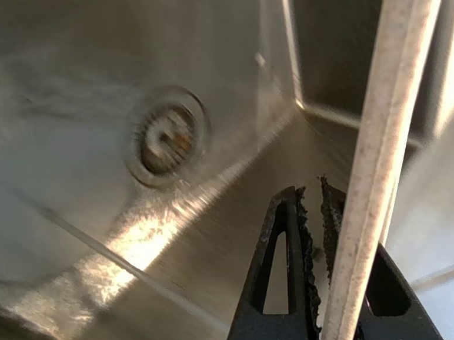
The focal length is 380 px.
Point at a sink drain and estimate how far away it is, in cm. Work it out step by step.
Pixel: (170, 124)
Edge pixels: (160, 185), (176, 87)
Apparent size = sqrt((176 - 160)**2 + (185 - 87)**2) = 99 px
Physical size ~ 11.2 cm
Distance from the camera = focal length * physical size / apparent size = 380 * 11.2 / 99 = 43.0 cm
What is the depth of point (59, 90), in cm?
31.7
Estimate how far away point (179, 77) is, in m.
0.409
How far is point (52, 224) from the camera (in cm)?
35.6
